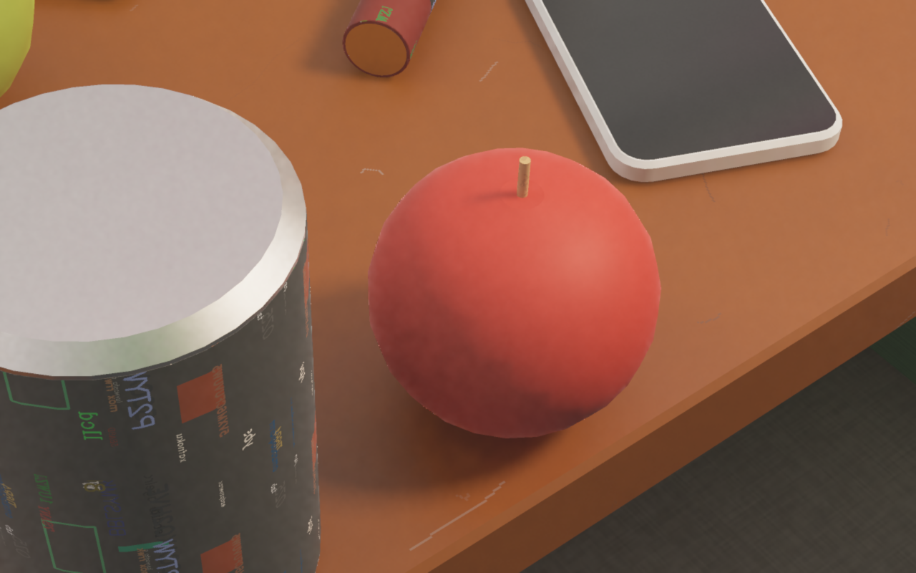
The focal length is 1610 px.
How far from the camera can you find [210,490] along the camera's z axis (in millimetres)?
298

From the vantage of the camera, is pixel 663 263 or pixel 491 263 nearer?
pixel 491 263

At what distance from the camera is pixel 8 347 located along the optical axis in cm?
26.5

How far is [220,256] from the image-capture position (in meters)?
0.279

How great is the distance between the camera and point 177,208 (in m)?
0.287

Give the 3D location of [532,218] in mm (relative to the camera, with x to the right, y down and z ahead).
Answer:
(16, -15, 356)

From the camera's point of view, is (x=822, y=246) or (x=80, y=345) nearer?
(x=80, y=345)

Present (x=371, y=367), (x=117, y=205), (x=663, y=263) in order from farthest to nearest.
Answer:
1. (x=663, y=263)
2. (x=371, y=367)
3. (x=117, y=205)

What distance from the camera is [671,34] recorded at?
49.3cm

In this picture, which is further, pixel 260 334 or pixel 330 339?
pixel 330 339

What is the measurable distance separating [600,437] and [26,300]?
6.60 inches

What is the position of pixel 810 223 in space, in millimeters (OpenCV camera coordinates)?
(98, -18, 450)

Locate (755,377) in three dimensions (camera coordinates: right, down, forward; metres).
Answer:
(0.077, 0.023, 0.419)

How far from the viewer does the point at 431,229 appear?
359mm

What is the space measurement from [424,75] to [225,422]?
8.71 inches

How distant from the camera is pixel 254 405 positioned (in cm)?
29.1

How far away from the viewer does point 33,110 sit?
0.304 meters

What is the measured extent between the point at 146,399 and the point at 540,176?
125mm

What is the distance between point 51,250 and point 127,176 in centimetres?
2.2

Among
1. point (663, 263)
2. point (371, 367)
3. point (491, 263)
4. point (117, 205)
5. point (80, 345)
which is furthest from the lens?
point (663, 263)

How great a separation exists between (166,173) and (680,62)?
230 millimetres

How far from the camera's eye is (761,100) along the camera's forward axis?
18.61 inches

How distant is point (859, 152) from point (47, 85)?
0.240m
